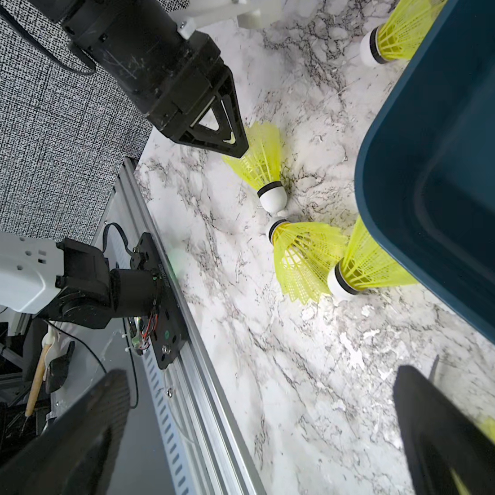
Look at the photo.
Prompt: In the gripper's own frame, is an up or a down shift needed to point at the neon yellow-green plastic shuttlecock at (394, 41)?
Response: up

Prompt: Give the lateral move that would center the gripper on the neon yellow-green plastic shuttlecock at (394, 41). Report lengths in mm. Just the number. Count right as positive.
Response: 93

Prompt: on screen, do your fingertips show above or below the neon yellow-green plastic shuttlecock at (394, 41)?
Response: below

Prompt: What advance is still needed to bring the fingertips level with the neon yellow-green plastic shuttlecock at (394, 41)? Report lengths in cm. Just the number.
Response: 17.9

